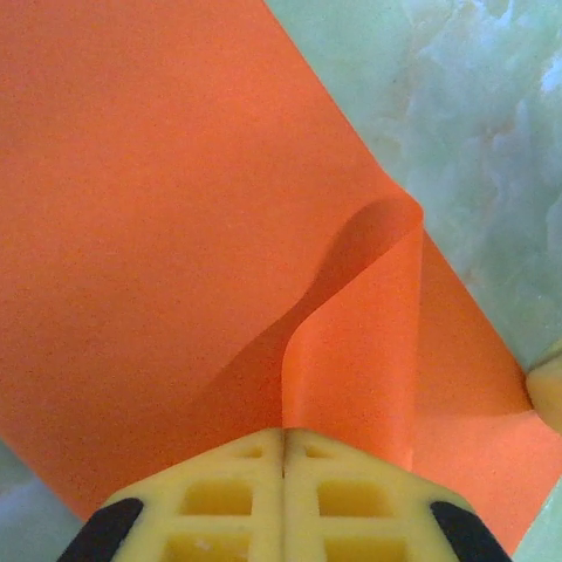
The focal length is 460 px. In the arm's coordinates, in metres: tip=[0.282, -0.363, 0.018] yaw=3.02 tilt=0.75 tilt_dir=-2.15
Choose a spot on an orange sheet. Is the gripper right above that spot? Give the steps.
Orange sheet: at (165, 262)
Spot straight below the gripper: (277, 421)
Offset right in the picture: about -0.025 m
Offset up in the picture: about 0.033 m
Picture right, in the arm's axes = (cos(yaw), sin(yaw)) = (cos(3.02), sin(3.02)) = (-0.993, 0.121)
Picture up, in the arm's axes = (-sin(yaw), cos(yaw)) = (-0.121, -0.993)
Move = offset right * picture right + offset up * picture up = -0.025 * (-0.993, 0.121) + 0.033 * (-0.121, -0.993) = (0.021, -0.036) m
New position = tip + move = (0.282, -0.363) + (0.021, -0.036) = (0.303, -0.399) m
Distance to move = sqrt(0.021^2 + (-0.036)^2) = 0.042 m
Lined up (within 0.02 m)? 0.042 >= 0.02, so no
